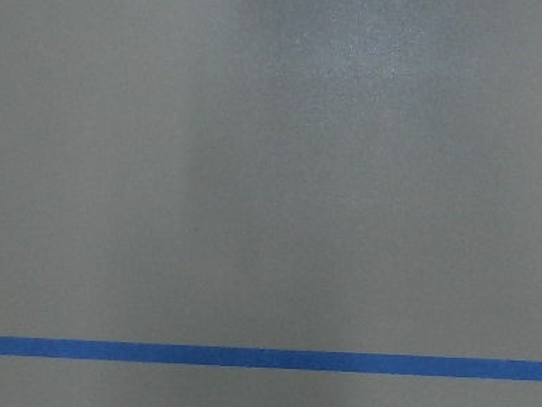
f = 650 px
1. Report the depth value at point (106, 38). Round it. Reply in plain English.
From the look of it, point (106, 38) is 38 centimeters from the camera.
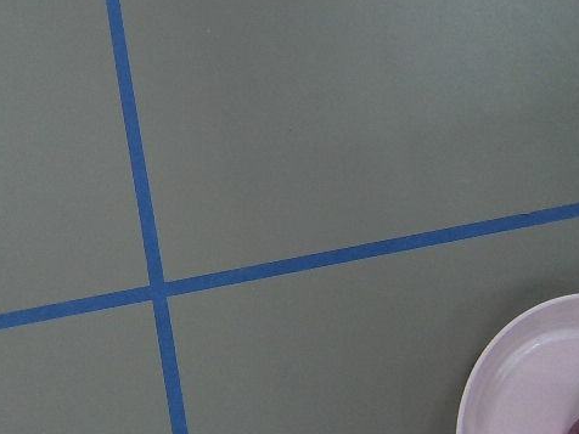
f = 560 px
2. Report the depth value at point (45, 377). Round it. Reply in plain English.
From the look of it, point (45, 377) is 37 centimeters from the camera.
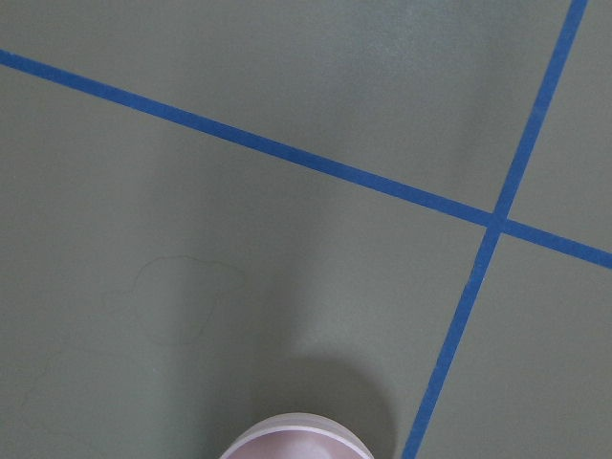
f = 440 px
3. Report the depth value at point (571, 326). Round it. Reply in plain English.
From the look of it, point (571, 326) is 31 centimeters from the camera.
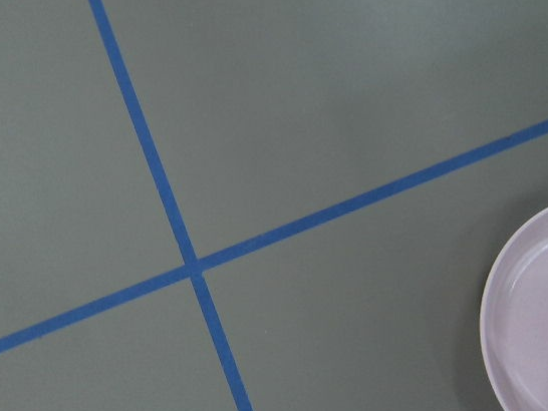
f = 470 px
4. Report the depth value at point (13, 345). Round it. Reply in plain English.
From the look of it, point (13, 345) is 35 centimeters from the camera.
